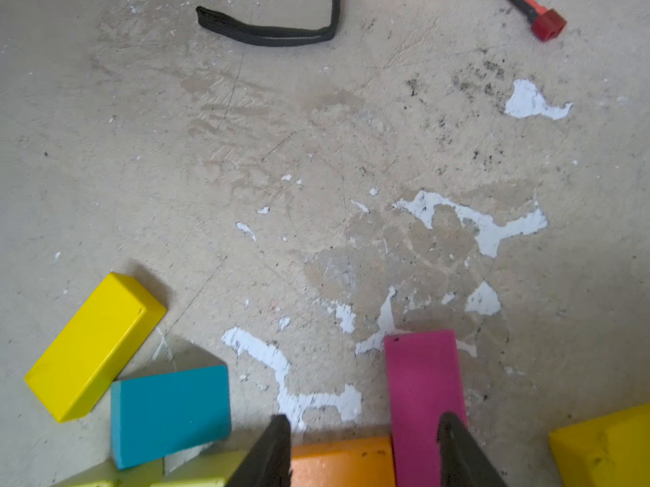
If the magenta brick located at (x=424, y=412) were pushed toward the left edge of the photo, would it get horizontally farther from the teal block located at (x=170, y=414)?
=> No
Does moving the teal block located at (x=170, y=414) rightward, as the camera sees it, eat into the gap between it and the magenta brick located at (x=424, y=412)?
=> Yes
To blur out the yellow brick located at (x=95, y=347) for privacy, which half of the image should I blur, right or left?
=> Left
Measuring the gap starting at the yellow brick located at (x=95, y=347) and ending at the gripper, which direction would the ruler point, from the camera's view, right or left?
=> Right
